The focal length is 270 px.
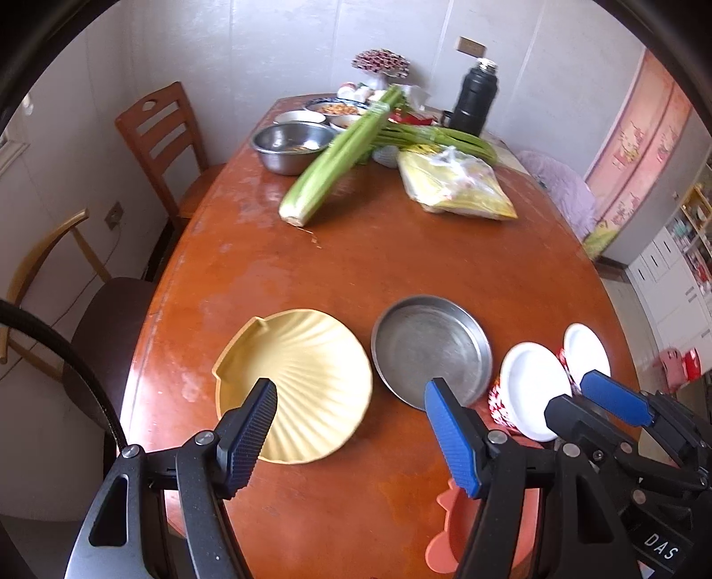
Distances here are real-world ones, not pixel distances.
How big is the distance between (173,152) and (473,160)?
1.02 m

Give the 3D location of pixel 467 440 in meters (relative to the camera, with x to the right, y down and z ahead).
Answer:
(0.036, 0.041, 0.074)

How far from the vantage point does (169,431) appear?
212mm

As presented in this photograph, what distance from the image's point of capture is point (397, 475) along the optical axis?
22.3 centimetres

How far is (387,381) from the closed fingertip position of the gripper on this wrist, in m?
0.15

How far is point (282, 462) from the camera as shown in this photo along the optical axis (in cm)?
19.8

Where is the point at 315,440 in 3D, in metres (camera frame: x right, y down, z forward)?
(-0.033, 0.114, 0.221)

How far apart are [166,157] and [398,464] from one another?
3.704 feet

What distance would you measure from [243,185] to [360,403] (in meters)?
0.41

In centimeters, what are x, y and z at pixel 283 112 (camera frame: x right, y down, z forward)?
(-20.9, -59.2, 63.7)

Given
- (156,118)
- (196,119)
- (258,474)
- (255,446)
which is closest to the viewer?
(255,446)

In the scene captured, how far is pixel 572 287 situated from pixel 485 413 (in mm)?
347

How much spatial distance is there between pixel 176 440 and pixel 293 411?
0.13 meters

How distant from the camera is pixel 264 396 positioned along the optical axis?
0.331 feet

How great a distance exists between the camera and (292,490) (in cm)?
20.5

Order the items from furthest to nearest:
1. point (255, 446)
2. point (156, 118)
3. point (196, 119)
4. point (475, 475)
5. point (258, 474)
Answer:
point (196, 119)
point (156, 118)
point (258, 474)
point (255, 446)
point (475, 475)

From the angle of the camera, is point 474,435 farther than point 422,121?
No

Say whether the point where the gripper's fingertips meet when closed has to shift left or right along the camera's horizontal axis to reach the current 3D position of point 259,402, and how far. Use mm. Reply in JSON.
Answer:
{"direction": "left", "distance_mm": 36}

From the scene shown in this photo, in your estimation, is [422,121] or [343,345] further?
[422,121]

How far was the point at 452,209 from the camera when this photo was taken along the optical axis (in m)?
0.41

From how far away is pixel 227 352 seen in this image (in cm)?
23.9

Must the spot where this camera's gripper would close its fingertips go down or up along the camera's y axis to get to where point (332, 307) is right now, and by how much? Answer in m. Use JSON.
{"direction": "up", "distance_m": 0.039}

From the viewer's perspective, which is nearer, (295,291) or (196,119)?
(295,291)

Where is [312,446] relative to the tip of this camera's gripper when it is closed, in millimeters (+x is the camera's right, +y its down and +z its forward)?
(-36, 83, 86)

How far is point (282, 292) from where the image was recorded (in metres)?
0.32

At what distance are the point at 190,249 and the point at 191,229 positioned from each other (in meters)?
0.05

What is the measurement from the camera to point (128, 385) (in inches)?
8.90
